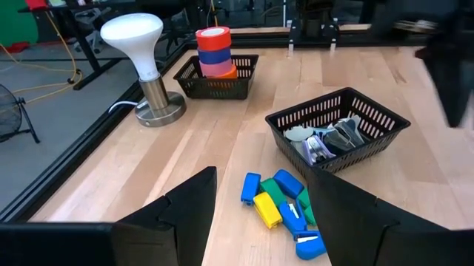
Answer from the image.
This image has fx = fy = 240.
Prompt: Which ways, and how much each, should the gripper shift so its fingertips land on the tape at <212, 37>?
(A) right: 0.06 m / up: 0.07 m / forward: 0.36 m
(B) left: 0.06 m / up: 0.07 m / forward: 0.36 m
(C) right: 0.06 m / down: 0.07 m / forward: 0.36 m
(D) left: 0.06 m / down: 0.07 m / forward: 0.36 m
Response: B

Prompt: Tell me how far the end effector's fingertips are from the black basket at <201, 88>.
(A) 0.20 m
(B) 0.39 m
Response: B

Prompt: How far left or right should I steer the arm to line up with the lamp at <130, 32>?
(A) right: 0.17 m
(B) left: 0.17 m
Response: B

Prompt: What's the vertical misalignment between the gripper heading and the lamp at <130, 32>, seen in the wrist cam?
(A) up: 0.08 m
(B) down: 0.08 m
Response: A

Prompt: If the end effector travels 0.2 m straight along where it's pointed, does it stop short of the lamp at <130, 32>?
(A) No
(B) Yes
Response: B

